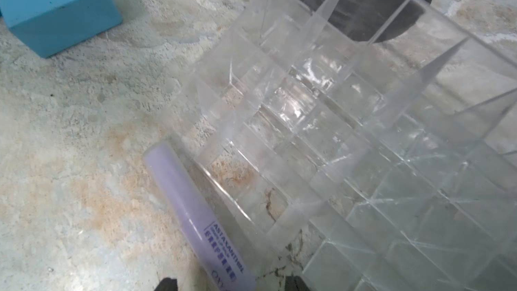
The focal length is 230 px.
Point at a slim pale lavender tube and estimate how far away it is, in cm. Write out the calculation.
Pixel: (218, 257)
Edges: (183, 233), (214, 214)
Apparent size = √((214 − 183)² + (233 − 214)²) = 36 px
Real size ≈ 1.8 cm
Distance from the camera = focal length × real size ÷ apparent size = 230 × 1.8 ÷ 36 = 11.5 cm
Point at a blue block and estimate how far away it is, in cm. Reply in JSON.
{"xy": [60, 9], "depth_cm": 12.4}
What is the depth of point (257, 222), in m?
0.121
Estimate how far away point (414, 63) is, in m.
0.147
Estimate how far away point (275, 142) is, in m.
0.131
